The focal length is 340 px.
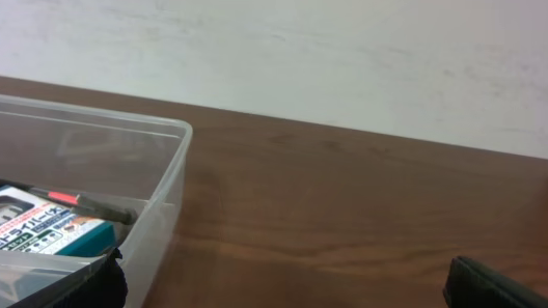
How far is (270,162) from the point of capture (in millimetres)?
483

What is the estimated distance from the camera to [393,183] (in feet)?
1.57

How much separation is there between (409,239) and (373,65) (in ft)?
0.95

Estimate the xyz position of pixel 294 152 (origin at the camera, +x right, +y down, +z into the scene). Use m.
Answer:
(0.031, -0.001, 0.513)

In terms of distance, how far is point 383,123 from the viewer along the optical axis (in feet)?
1.95

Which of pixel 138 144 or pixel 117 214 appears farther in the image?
pixel 138 144

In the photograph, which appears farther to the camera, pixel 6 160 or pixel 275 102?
pixel 275 102

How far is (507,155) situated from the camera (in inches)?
24.30

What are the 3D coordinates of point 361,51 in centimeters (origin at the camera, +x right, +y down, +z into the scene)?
(13.8, -16.1, 52.8)

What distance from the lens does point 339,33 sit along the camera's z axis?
51.5 cm

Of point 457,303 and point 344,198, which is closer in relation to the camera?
point 457,303

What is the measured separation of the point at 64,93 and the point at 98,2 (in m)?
0.16

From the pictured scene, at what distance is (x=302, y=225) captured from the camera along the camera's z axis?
37.3 cm

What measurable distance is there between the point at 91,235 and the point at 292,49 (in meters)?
0.39

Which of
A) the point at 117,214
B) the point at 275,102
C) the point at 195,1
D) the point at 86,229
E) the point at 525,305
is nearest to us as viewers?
the point at 525,305

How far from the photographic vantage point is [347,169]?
0.49 metres

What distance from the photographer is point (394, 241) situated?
37.0 centimetres

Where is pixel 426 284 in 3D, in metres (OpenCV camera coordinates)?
(0.148, 0.127, 0.320)

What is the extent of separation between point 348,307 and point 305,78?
1.213ft

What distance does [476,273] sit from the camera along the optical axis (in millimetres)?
80

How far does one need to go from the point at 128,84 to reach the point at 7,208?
1.096ft

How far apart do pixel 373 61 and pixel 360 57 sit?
0.072ft

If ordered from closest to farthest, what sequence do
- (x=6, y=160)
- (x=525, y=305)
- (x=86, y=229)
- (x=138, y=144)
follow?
(x=525, y=305) < (x=86, y=229) < (x=138, y=144) < (x=6, y=160)
